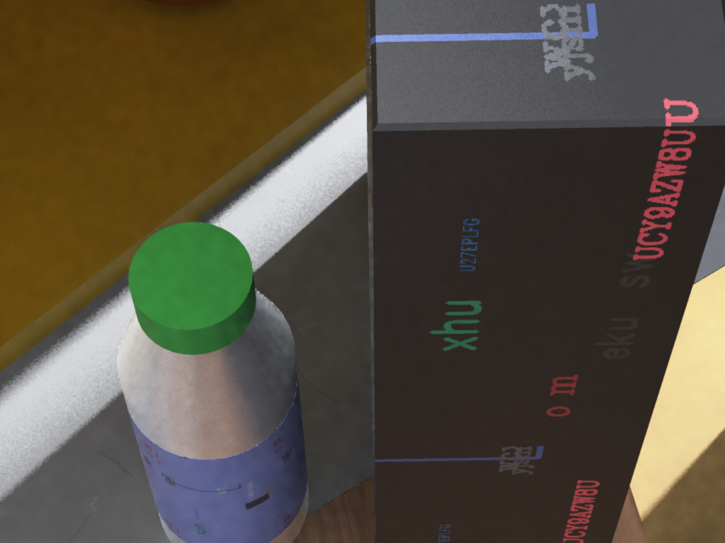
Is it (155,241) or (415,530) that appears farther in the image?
(155,241)

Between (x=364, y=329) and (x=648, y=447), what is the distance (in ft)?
3.41

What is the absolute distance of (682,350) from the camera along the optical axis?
161.7 cm

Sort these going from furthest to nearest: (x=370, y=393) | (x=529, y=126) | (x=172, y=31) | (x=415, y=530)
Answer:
(x=172, y=31) > (x=370, y=393) > (x=415, y=530) > (x=529, y=126)

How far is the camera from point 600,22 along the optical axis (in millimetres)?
259

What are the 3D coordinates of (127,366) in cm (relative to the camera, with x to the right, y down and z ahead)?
(-6.0, 2.4, 44.5)

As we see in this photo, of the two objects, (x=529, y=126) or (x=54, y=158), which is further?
(x=54, y=158)

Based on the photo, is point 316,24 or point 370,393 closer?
point 370,393

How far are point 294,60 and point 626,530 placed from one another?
7.88 inches

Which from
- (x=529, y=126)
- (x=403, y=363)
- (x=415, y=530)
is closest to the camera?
(x=529, y=126)

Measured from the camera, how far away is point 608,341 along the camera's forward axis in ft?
1.01

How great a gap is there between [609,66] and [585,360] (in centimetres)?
7.6

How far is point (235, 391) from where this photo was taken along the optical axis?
1.433 feet

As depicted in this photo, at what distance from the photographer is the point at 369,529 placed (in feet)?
1.76

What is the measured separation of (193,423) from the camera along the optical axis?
0.44 meters

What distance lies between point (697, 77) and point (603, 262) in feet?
0.14

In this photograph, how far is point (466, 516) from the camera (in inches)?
14.90

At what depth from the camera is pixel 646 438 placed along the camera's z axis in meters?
1.57

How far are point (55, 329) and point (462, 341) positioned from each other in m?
0.29

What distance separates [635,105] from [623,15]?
17mm

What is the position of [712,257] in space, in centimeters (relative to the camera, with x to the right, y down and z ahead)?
(11.7, -0.5, 58.2)

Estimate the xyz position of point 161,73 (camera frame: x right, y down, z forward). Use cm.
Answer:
(-7.0, -6.9, 60.6)

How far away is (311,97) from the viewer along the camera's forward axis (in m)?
0.60
